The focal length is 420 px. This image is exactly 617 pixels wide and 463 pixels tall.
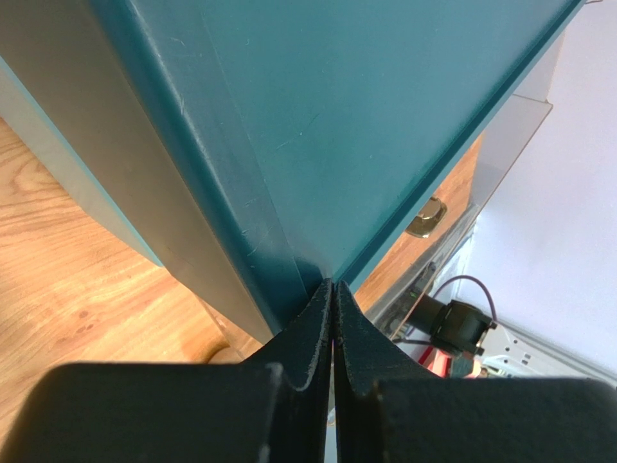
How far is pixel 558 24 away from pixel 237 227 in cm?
25.6

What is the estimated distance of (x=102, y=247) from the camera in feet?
0.844

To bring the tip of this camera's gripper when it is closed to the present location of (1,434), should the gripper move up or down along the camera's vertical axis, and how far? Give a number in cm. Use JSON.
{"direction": "down", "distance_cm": 9.9}

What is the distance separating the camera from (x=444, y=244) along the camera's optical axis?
0.792m

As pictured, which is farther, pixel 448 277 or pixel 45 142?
pixel 448 277

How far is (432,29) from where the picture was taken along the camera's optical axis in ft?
0.482

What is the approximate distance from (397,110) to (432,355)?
2.297 ft

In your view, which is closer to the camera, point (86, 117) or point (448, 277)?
point (86, 117)

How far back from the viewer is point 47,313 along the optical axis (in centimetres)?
24.6

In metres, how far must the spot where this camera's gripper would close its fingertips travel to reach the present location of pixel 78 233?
0.167

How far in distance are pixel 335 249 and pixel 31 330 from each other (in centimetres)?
19.9

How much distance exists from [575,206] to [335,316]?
2.613 ft

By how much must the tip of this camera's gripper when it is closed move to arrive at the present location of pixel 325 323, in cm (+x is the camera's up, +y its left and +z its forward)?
(-0.3, 0.4, -4.2)

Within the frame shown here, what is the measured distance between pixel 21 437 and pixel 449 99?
181 mm

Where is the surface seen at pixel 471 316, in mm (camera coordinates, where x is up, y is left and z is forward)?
(-137, -262, 654)

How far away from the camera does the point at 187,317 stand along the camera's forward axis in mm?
335

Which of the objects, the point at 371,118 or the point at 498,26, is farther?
the point at 498,26

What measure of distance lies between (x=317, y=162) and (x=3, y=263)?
18.7cm

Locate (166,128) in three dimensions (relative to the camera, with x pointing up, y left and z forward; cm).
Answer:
(1.9, 2.6, 7.9)

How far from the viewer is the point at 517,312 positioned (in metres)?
0.921

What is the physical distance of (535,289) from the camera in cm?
86.6

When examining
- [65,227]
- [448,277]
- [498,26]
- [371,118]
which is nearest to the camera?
[371,118]

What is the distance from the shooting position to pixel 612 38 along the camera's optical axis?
603mm

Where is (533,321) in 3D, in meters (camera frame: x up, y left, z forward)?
(-0.204, -0.509, 0.907)

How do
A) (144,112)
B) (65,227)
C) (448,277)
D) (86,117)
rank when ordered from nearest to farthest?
(144,112), (86,117), (65,227), (448,277)

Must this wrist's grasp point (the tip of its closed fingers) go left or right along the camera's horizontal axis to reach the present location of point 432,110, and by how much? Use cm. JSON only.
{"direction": "right", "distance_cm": 4.2}

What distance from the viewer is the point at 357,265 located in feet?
0.509
